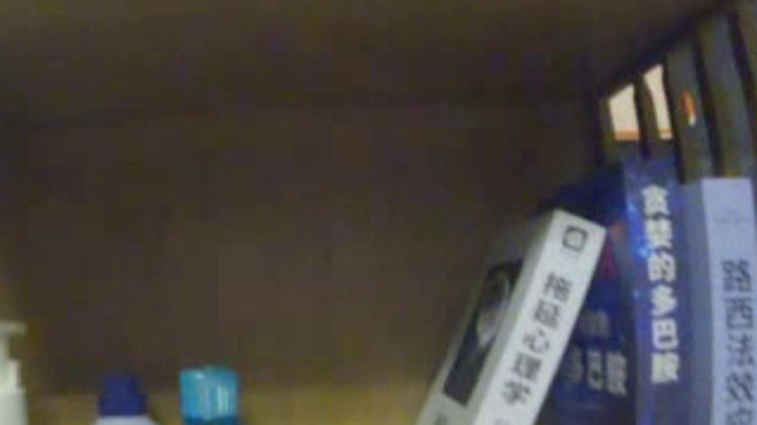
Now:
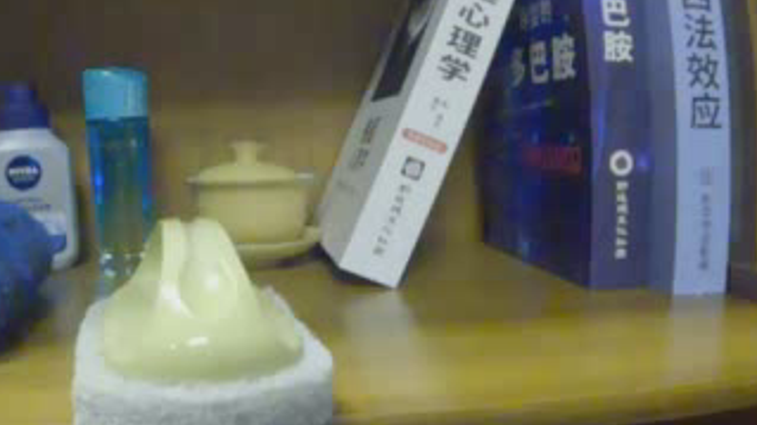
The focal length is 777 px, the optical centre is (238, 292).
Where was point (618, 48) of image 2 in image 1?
[664, 369]
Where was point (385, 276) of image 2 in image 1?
out of view
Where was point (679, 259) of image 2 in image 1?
out of view
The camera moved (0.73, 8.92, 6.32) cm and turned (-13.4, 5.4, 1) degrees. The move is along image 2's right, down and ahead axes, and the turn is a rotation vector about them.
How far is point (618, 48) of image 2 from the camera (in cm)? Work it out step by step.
Match in image 1: (664, 369)
Lens distortion: too large to triangulate
Depth by eye ≈ 33.5 cm
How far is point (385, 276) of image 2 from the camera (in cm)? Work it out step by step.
Match in image 1: out of view, so can't triangulate
Depth by eye ≈ 39.2 cm
